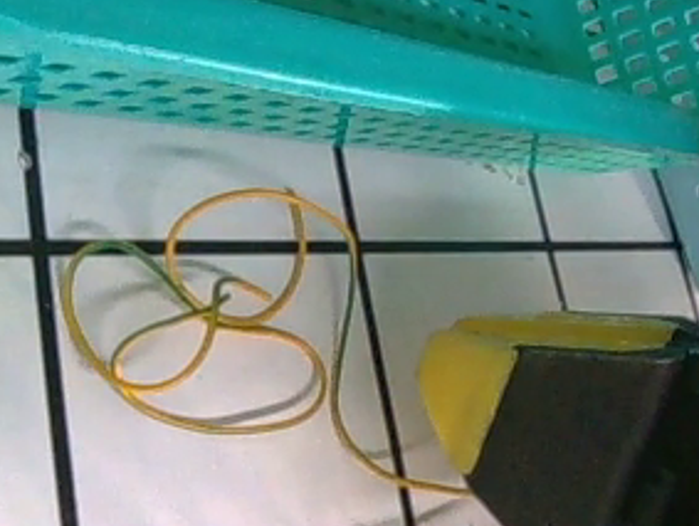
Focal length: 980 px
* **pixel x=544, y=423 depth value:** 0.23 meters
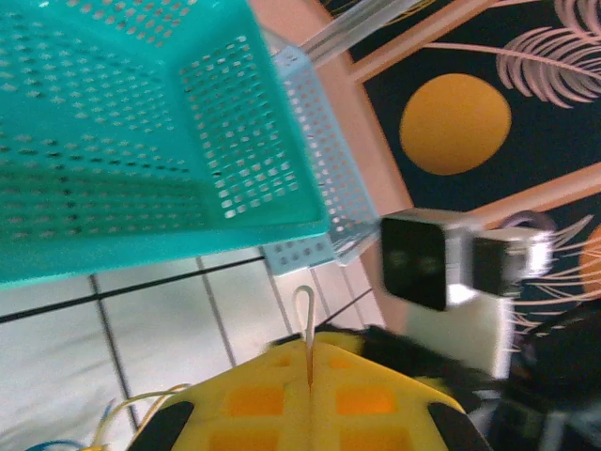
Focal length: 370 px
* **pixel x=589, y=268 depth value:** 0.58 meters
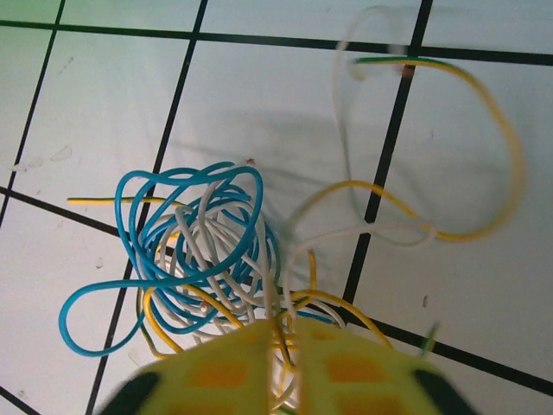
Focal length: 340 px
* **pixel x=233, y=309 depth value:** 0.11 meters
